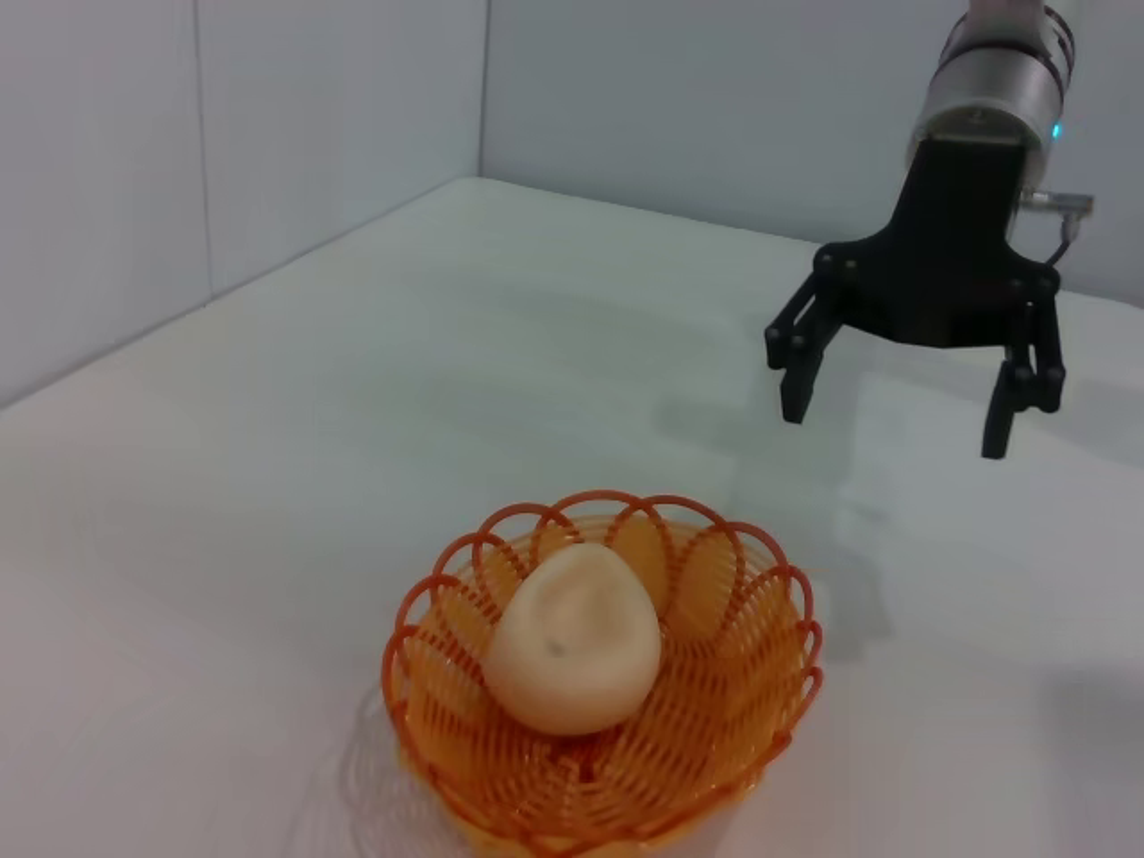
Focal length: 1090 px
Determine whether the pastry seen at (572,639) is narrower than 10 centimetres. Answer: Yes
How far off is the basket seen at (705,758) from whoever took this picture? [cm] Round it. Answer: Approximately 34 centimetres
